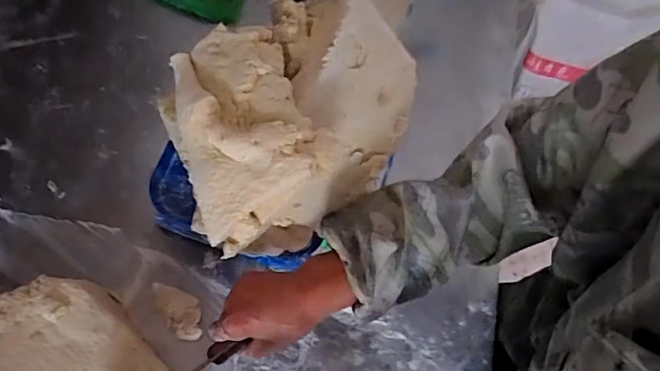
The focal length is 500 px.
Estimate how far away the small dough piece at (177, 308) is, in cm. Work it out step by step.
Endpoints: (160, 283), (193, 341)
Actual size ~ 9.2 cm
Apparent size = sqrt((193 - 160)**2 + (341 - 283)**2) = 67 px
Distance = focal length * actual size / apparent size = 500 * 9.2 / 67 = 68.7 cm
